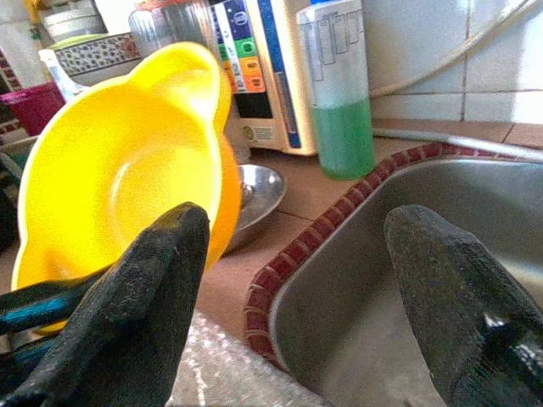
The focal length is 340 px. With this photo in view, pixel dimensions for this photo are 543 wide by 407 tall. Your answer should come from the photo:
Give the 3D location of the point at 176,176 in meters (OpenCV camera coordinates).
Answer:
(-0.056, -0.013, 0.202)

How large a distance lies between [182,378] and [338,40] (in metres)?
0.29

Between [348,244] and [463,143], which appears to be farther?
[463,143]

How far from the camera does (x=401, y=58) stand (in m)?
0.45

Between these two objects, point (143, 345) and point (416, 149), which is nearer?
point (143, 345)

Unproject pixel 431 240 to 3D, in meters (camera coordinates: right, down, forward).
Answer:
(0.037, 0.010, 0.079)

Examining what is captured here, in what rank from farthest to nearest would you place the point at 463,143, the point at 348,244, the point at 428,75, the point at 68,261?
1. the point at 428,75
2. the point at 463,143
3. the point at 348,244
4. the point at 68,261

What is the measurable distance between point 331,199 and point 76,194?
0.767 ft

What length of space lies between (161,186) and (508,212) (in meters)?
0.36

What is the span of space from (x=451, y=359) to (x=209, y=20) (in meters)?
0.41

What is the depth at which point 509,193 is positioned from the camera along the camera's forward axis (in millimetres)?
357

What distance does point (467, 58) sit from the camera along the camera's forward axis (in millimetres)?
403

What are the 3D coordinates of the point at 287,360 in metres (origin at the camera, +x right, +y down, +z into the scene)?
(0.011, 0.113, 0.235)

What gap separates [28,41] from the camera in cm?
71.1

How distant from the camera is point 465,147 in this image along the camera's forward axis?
14.95 inches

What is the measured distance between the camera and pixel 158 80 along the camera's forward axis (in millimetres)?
176

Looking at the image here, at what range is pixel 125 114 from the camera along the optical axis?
188mm

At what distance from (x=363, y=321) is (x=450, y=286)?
0.33 m

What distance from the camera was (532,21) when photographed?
35.1 centimetres

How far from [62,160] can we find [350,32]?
256mm

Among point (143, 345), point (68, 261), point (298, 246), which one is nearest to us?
point (143, 345)

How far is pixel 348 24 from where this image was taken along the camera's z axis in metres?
0.30

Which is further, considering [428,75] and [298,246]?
[428,75]
